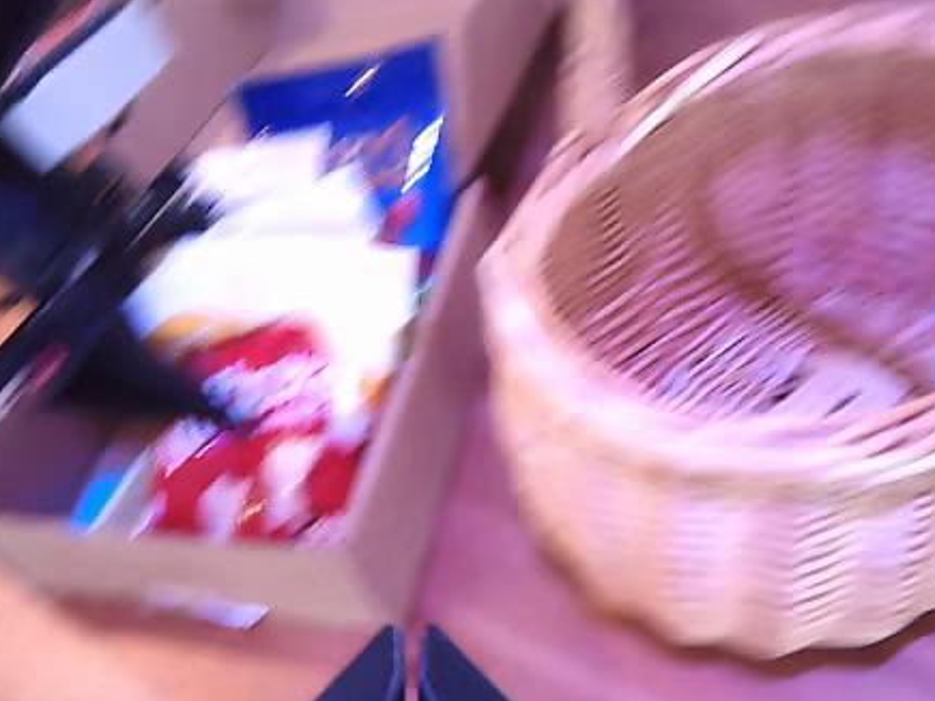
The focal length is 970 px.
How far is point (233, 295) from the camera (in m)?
0.42
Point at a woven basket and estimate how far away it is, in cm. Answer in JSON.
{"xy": [774, 287], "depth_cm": 42.2}
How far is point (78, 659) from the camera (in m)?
0.43
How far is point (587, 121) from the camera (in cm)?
34.5
